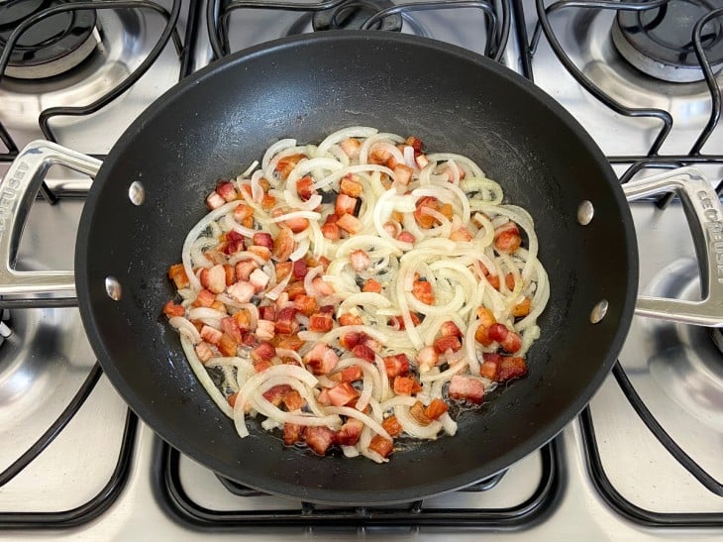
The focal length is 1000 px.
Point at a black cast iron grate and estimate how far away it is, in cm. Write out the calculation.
Pixel: (358, 516)
Endpoints: (161, 504), (554, 507)
Apparent span = √((554 - 161)² + (507 - 504)²) = 393 px
Actual span ≈ 21.3 cm
Distance = focal length · actual span / apparent span = 1000 · 21.3 / 393 = 54.2 cm
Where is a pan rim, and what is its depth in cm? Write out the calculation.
Pixel: (353, 494)
Endpoints: (75, 253), (630, 312)
Apparent span = √((630 - 75)² + (312 - 253)²) = 558 px
Actual span ≈ 28.8 cm
Distance = focal length · actual span / apparent span = 1000 · 28.8 / 558 = 51.6 cm
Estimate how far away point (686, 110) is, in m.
0.668
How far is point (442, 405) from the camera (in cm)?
58.4
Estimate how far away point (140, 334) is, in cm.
59.1
